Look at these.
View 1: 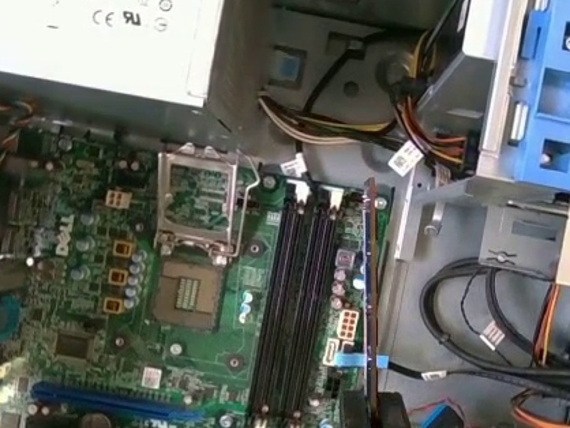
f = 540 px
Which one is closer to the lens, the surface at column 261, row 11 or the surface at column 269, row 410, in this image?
That would be the surface at column 261, row 11.
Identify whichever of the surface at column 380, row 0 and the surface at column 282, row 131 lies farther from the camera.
The more distant is the surface at column 282, row 131.
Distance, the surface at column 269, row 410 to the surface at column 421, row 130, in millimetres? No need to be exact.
About 199 mm apart.
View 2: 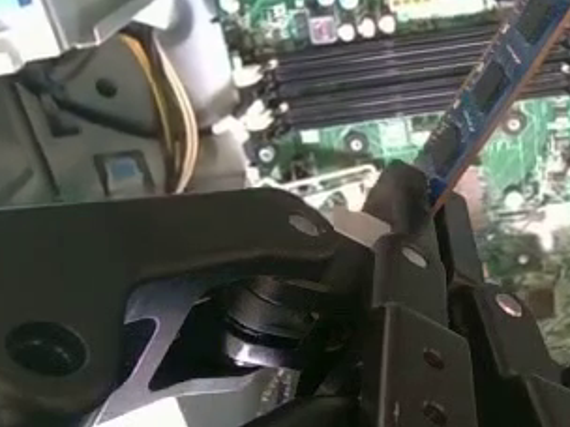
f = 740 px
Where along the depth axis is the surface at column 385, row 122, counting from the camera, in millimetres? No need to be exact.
Close to 347 mm.
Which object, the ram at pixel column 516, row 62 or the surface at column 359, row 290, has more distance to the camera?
The ram at pixel column 516, row 62 is the more distant one.
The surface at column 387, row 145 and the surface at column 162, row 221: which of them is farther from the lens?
The surface at column 387, row 145, I'd say.
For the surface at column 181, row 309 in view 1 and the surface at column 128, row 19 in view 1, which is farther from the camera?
Looks like the surface at column 181, row 309 in view 1.
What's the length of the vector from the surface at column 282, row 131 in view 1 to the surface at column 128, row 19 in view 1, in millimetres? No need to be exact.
Looks like 158 mm.
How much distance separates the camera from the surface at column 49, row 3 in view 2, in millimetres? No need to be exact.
About 197 mm.
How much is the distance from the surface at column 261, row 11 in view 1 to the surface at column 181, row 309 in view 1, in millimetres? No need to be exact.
185 mm or so.
